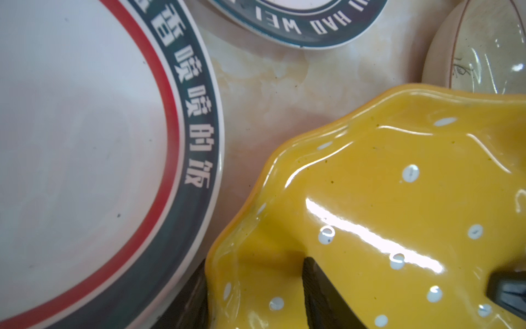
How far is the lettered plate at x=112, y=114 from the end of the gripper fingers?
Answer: 0.096 metres
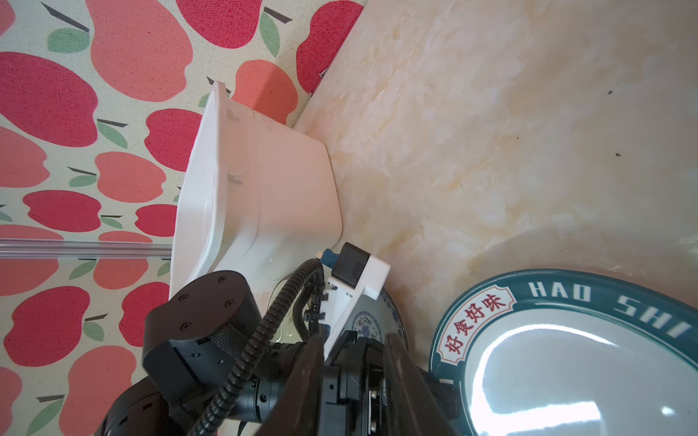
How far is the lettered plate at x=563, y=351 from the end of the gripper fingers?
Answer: 0.161 metres
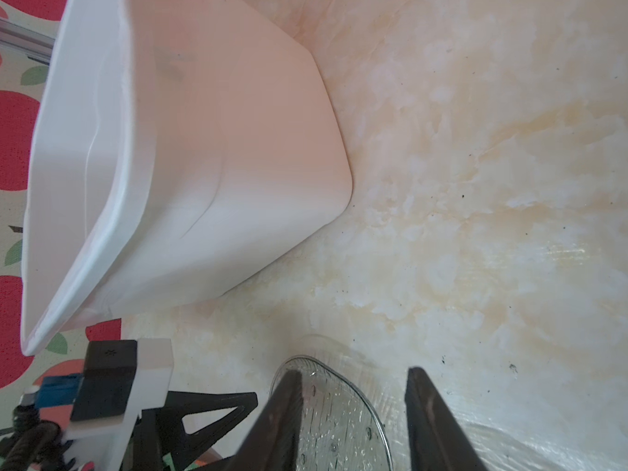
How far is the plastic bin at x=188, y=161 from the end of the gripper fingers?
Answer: 0.128 metres
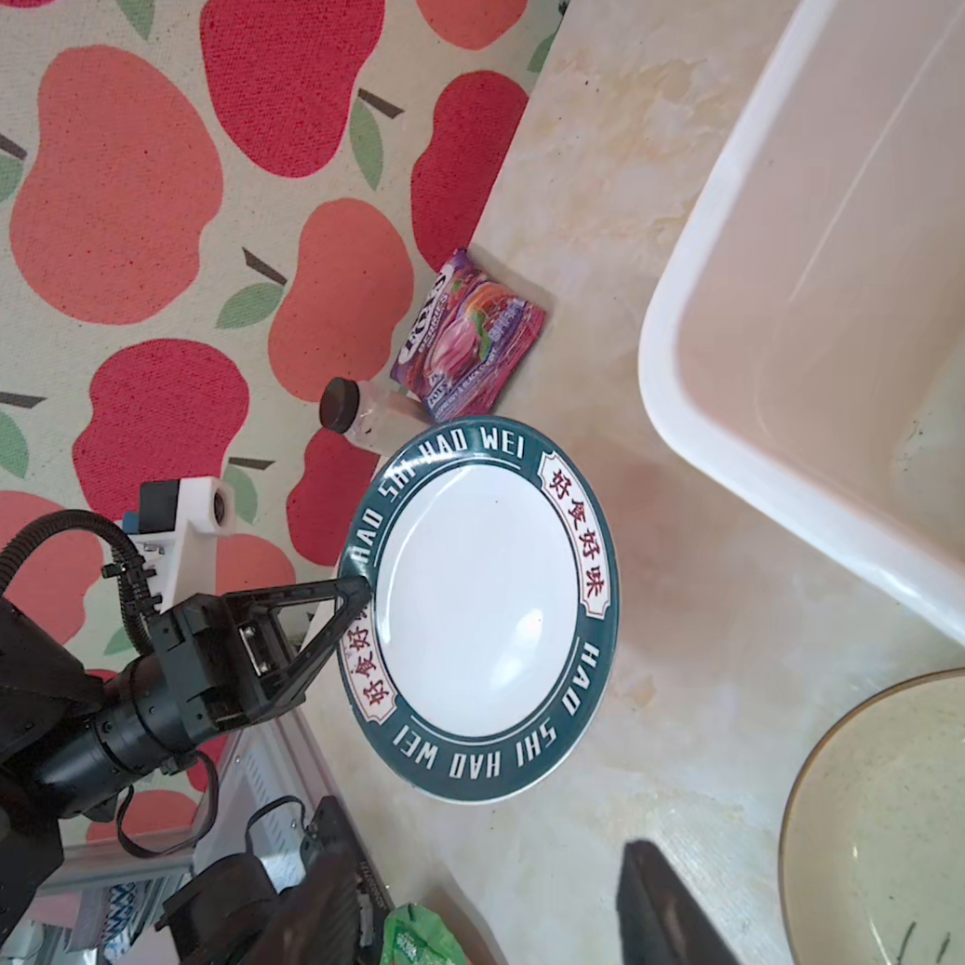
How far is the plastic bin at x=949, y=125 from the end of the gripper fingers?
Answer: 0.274 metres
